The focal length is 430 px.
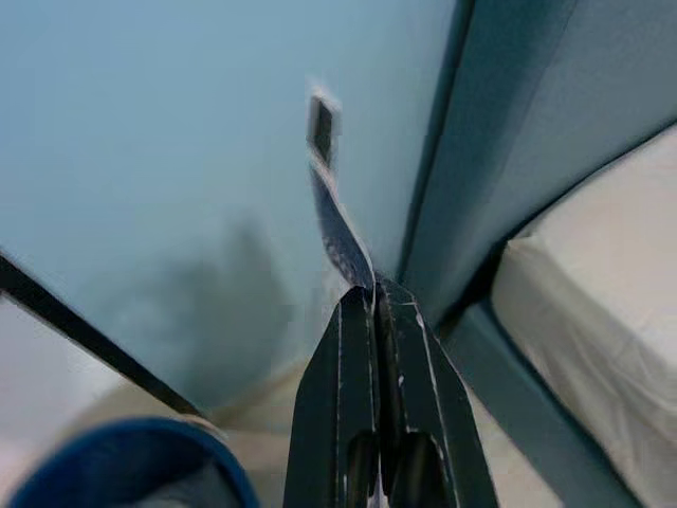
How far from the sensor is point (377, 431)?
68mm

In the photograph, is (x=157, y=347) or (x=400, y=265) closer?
(x=157, y=347)

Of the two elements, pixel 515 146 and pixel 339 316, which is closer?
pixel 339 316

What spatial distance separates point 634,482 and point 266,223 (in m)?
0.568

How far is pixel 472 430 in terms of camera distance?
6.6 cm

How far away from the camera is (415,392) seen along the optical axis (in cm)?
6.9

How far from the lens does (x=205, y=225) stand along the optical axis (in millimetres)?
396

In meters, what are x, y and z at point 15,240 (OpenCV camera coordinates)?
(-0.224, -0.009, 0.292)

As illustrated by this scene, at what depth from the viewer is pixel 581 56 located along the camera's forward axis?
0.366m

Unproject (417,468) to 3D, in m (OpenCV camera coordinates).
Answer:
(0.011, 0.032, 0.064)

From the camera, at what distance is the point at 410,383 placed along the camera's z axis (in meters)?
0.070

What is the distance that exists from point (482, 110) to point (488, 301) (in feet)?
1.232

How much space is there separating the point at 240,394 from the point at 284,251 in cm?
38.8

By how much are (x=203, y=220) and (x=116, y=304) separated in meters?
0.115

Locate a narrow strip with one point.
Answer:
(332, 218)

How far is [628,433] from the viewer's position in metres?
0.523

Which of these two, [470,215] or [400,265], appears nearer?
[470,215]

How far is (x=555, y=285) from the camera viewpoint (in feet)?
1.778
